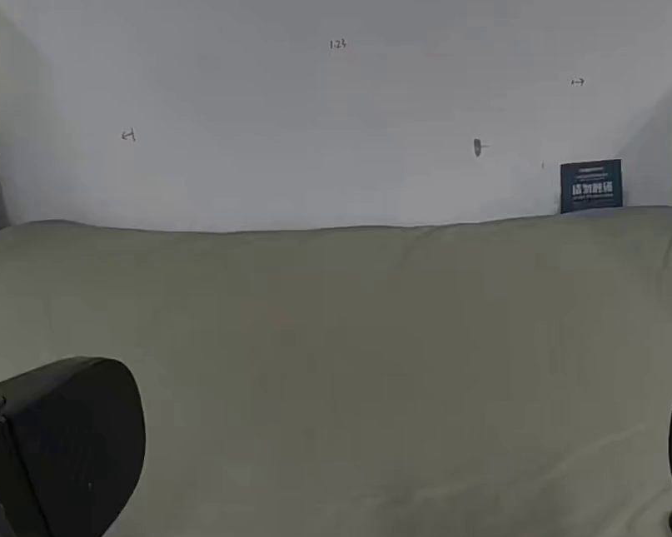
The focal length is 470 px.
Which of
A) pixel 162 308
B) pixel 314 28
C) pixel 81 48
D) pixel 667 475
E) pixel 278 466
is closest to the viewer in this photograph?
pixel 667 475

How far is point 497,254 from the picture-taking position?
0.94 metres

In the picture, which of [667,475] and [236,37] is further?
[236,37]

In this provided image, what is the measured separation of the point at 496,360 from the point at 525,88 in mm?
736

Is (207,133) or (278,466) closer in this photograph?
(278,466)

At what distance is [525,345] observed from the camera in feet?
2.14

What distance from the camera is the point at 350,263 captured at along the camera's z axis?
99.4 centimetres

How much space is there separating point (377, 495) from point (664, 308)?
0.53 m

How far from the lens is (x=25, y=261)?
1081mm

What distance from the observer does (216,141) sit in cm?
121.8

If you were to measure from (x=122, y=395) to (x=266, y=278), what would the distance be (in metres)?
0.88

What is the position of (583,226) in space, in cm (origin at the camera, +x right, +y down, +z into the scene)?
(56.9, -7.6, 99.6)

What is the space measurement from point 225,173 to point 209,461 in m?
0.88

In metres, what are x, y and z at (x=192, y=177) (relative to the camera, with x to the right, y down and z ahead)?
(-0.402, -0.234, 1.275)

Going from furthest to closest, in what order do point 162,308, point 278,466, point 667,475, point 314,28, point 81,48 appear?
point 81,48
point 314,28
point 162,308
point 278,466
point 667,475

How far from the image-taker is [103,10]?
111.5 cm

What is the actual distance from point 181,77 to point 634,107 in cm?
121.8

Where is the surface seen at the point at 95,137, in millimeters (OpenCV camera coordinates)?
(-734, -343, 1284)

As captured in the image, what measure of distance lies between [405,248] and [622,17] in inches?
31.68

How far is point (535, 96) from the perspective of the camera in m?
1.04

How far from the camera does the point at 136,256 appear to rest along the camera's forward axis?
3.650 ft

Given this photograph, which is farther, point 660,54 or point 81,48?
point 81,48

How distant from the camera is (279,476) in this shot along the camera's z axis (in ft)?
1.65
